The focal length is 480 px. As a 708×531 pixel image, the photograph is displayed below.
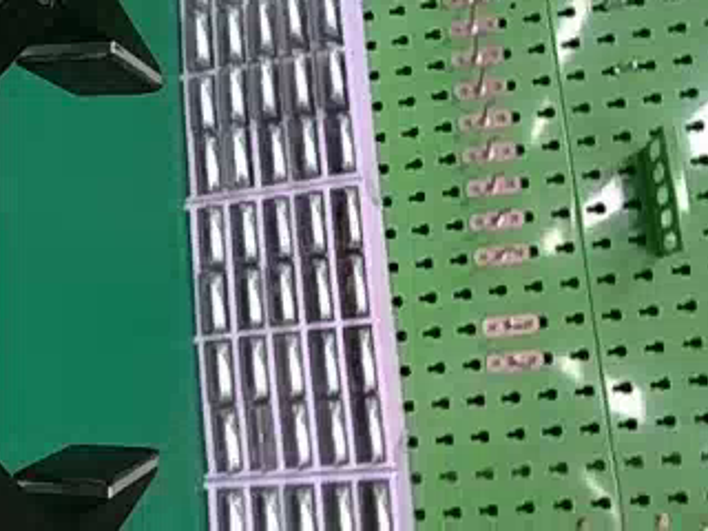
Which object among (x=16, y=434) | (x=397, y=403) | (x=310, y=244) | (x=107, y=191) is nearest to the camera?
(x=16, y=434)

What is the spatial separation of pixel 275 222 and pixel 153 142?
161mm

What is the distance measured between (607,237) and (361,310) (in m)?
0.369

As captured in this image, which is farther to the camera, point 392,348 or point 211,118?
point 392,348

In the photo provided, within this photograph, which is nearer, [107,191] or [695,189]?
[107,191]

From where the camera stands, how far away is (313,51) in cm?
56.7

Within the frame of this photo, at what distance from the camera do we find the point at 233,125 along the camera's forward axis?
586 mm

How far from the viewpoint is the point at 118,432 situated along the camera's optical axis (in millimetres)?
445

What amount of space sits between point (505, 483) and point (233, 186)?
531 millimetres

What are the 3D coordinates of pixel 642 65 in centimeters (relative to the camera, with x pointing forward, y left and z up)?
(65.4, -41.5, 28.9)

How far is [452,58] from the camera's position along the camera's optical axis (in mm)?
710

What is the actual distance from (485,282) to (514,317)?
0.209ft

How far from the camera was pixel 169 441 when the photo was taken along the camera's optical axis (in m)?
0.514

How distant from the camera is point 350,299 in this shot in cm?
54.9

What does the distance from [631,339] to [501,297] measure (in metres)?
0.184

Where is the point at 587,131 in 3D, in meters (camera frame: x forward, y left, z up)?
(0.660, -0.334, 0.192)

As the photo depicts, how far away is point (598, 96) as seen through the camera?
0.661 metres

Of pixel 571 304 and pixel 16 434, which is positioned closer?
pixel 16 434

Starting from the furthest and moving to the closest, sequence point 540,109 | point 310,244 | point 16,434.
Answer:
point 540,109, point 310,244, point 16,434

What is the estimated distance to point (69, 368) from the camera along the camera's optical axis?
403mm

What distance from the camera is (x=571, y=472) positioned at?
24.47 inches

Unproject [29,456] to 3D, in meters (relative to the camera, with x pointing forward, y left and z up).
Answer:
(0.358, 0.232, -0.138)

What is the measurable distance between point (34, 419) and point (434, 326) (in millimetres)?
471
